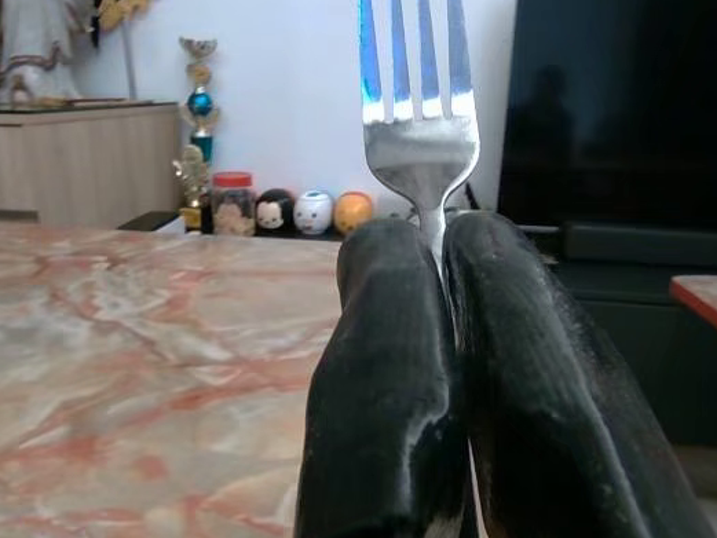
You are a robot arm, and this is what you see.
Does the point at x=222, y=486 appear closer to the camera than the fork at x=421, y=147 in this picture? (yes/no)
No.

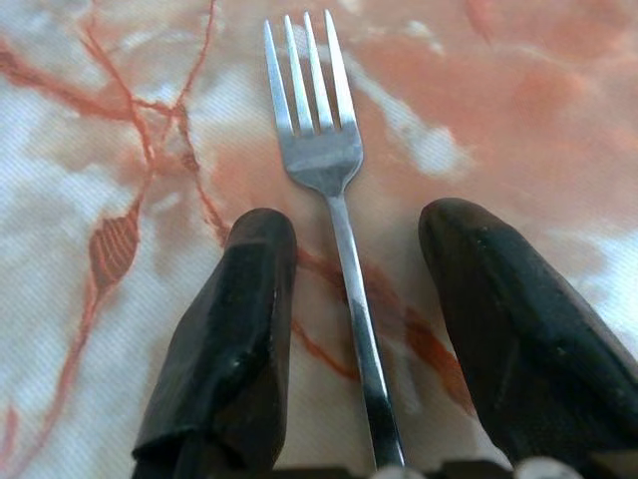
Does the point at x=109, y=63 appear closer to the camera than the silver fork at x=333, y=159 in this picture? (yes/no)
No.

